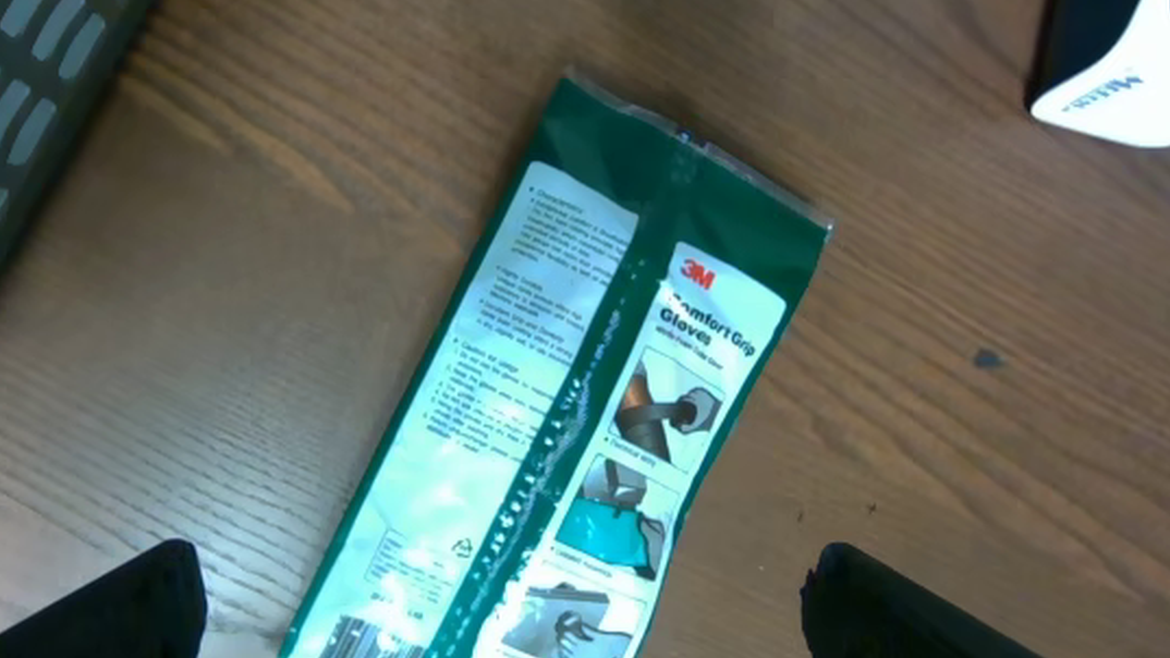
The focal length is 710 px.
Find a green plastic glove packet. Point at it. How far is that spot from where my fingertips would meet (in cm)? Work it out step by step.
Where the fingertips would meet: pixel (492, 582), depth ~ 9.5 cm
Green plastic glove packet: pixel (478, 613), depth ~ 28.1 cm
Ahead = object depth - fingertip depth = 28.1 - 9.5 = 18.6 cm
Right of the fingertips ~ -0.8 cm
Down from the fingertips ~ 7.8 cm
Straight-line distance = sqrt(ahead**2 + right**2 + down**2) = sqrt(18.6**2 + (-0.8)**2 + 7.8**2) = 20.2 cm
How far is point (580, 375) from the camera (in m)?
0.282
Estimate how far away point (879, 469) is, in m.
0.349
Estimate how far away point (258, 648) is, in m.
0.313
